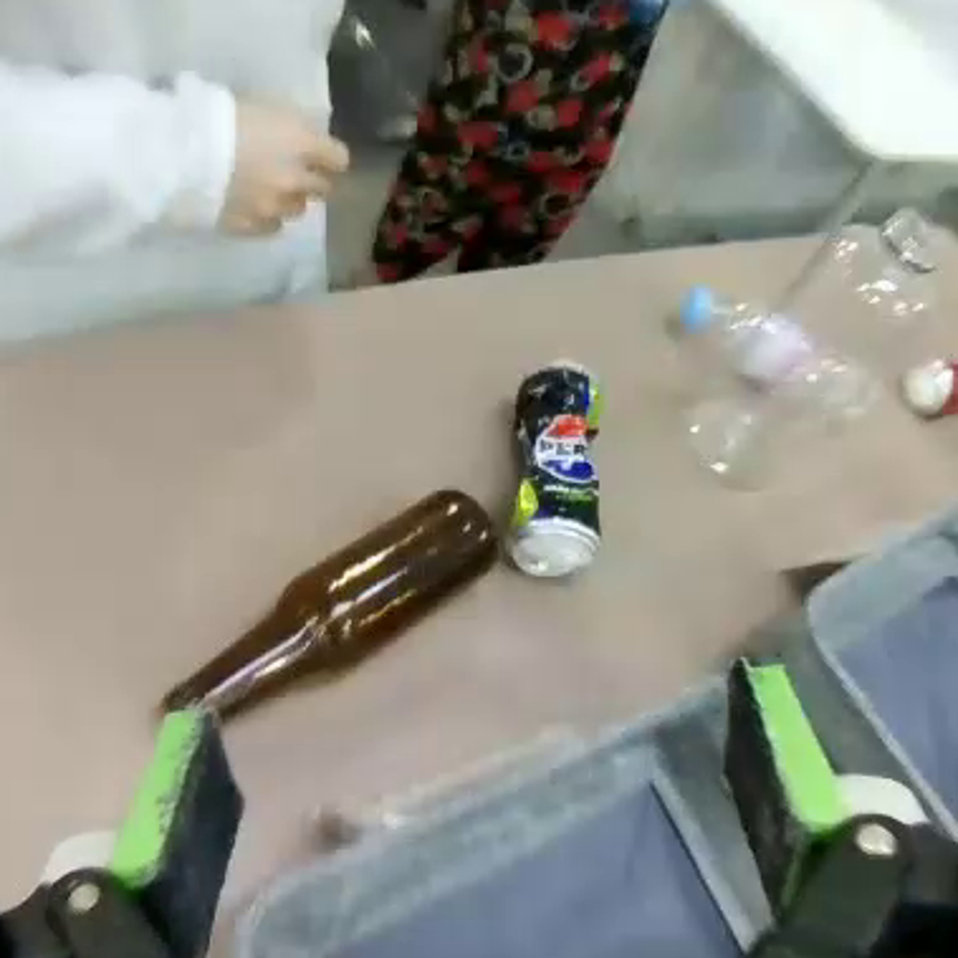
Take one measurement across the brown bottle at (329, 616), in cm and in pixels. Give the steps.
Real size ≈ 5.0 cm
Edges: (301, 577), (360, 659)
Apparent size = √((360 − 301)² + (659 − 577)²) = 101 px
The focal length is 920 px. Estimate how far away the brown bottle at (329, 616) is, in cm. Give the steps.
Distance = focal length × real size ÷ apparent size = 920 × 5.0 ÷ 101 = 45.5 cm
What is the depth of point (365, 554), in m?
0.460
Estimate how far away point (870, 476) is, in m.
0.685
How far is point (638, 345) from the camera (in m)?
0.681
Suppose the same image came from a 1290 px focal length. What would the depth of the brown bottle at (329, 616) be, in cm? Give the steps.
Distance = focal length × real size ÷ apparent size = 1290 × 5.0 ÷ 101 = 63.9 cm
